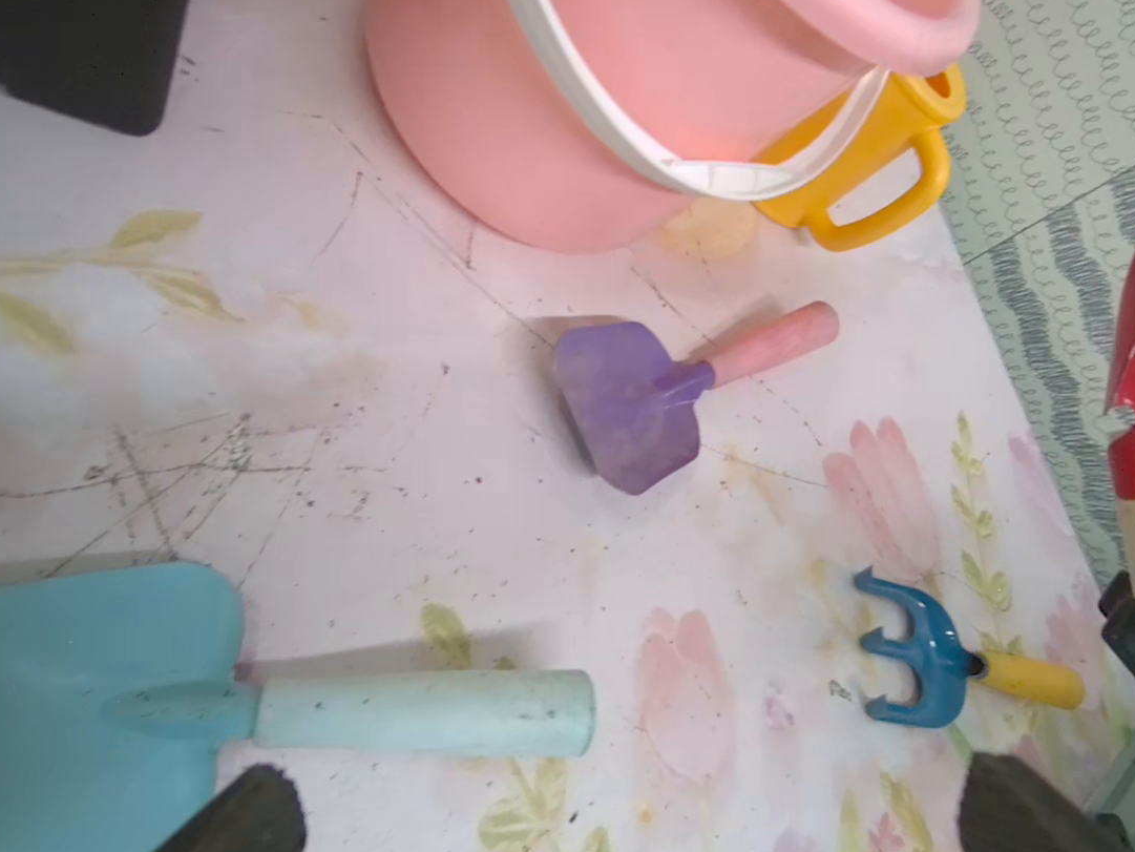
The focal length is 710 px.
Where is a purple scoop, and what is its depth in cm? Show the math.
Location: (627, 393)
Edge pixels: (607, 324), (679, 468)
Size in the image = √((679 - 607)² + (468 - 324)²) = 161 px
Physical size ≈ 7.1 cm
Depth = focal length × physical size / size in the image = 710 × 7.1 / 161 = 31.3 cm
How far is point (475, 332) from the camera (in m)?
0.302
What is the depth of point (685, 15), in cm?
21.4
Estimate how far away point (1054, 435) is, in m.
0.668
